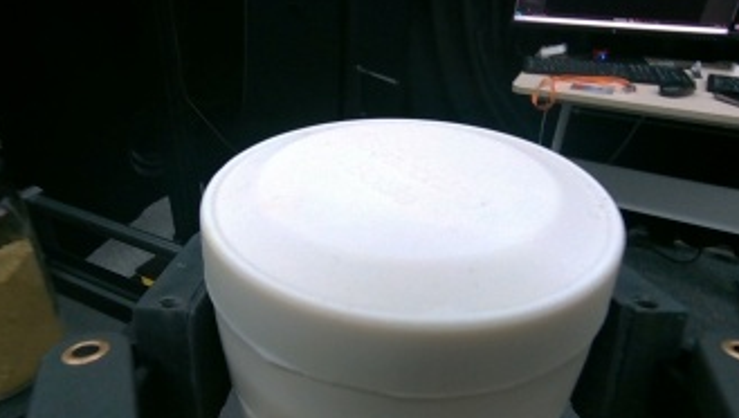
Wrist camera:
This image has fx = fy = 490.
Point to the white lid, then give the depth in centimetres.
=> (409,243), 6 cm
